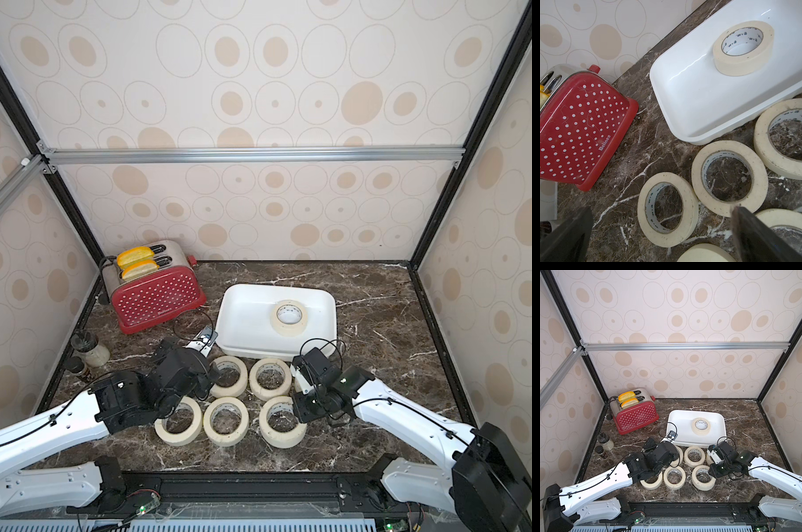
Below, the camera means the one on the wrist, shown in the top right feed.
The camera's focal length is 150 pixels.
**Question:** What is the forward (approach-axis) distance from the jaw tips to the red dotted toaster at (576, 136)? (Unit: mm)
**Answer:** Looks like 223 mm.

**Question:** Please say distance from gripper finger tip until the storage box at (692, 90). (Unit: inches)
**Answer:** About 12.9 in straight-line.

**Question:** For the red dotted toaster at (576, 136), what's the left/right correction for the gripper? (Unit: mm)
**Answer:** Should be 189 mm left.

